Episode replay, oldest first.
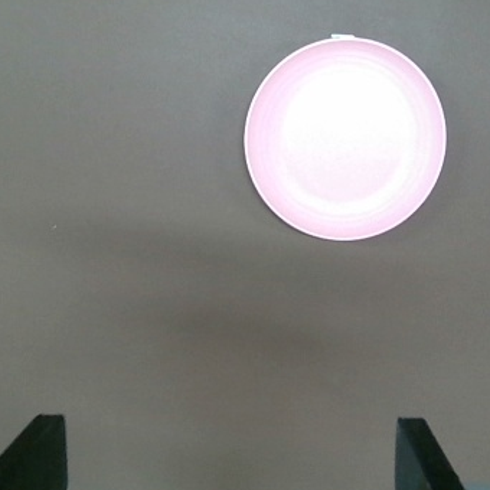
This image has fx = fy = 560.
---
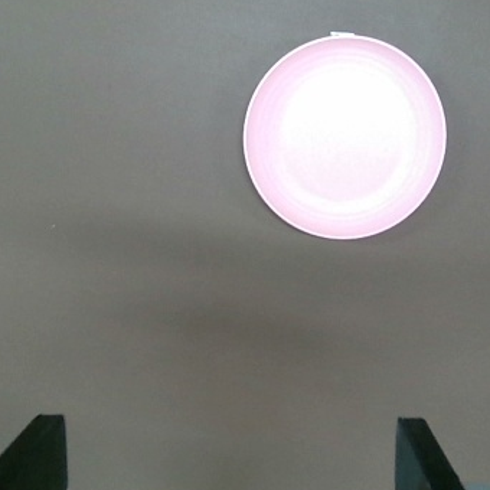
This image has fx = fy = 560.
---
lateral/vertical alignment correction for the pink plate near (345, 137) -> Go 8.7 centimetres to the right and 10.8 centimetres up.
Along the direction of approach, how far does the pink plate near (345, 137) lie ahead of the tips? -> Approx. 40.9 centimetres.
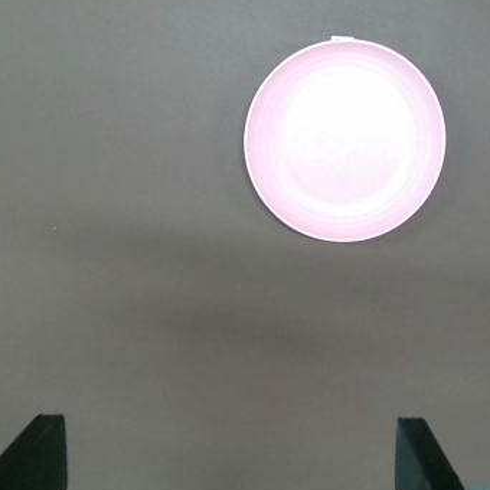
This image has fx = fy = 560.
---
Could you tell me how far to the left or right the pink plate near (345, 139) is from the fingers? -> Probably 8.7 centimetres to the right.
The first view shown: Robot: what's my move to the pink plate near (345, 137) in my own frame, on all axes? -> 8.7 centimetres to the right, 10.8 centimetres up and 41.2 centimetres forward to reach the pink plate near (345, 137).
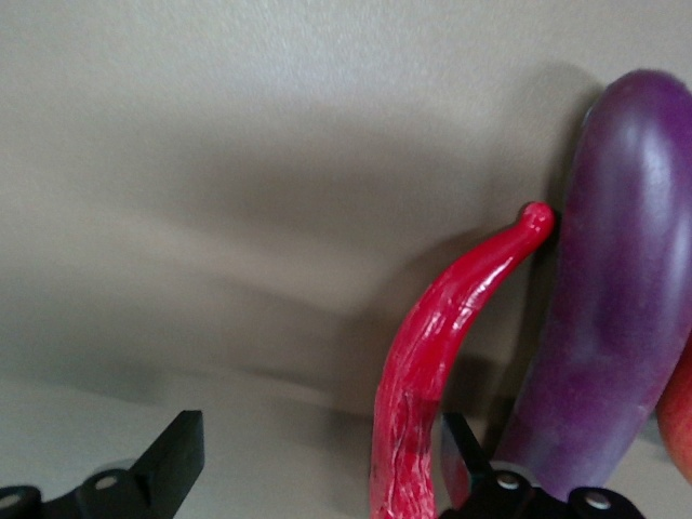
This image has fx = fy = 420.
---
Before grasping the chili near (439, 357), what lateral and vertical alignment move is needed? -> Go 4.2 centimetres to the right and 3.1 centimetres up.
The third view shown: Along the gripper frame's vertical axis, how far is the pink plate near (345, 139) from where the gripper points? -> Go 10.6 centimetres up.
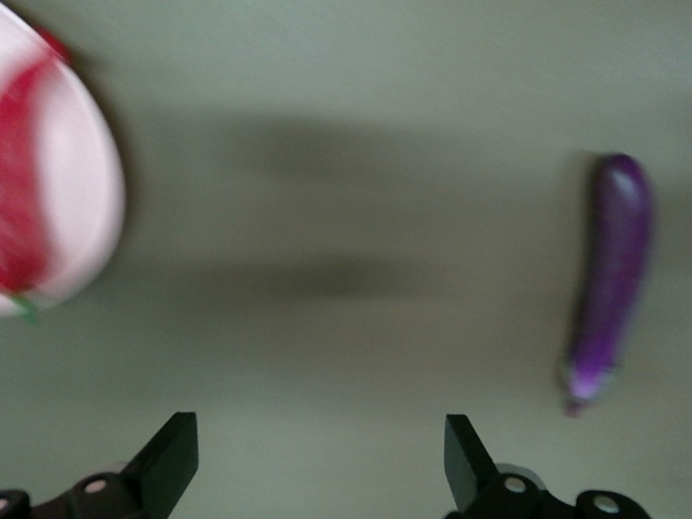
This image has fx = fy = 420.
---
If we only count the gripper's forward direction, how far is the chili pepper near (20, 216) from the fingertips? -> Roughly 10.4 centimetres.
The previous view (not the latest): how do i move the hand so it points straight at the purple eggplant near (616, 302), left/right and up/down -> Move 9.0 centimetres to the right and 5.4 centimetres up to align with the purple eggplant near (616, 302).
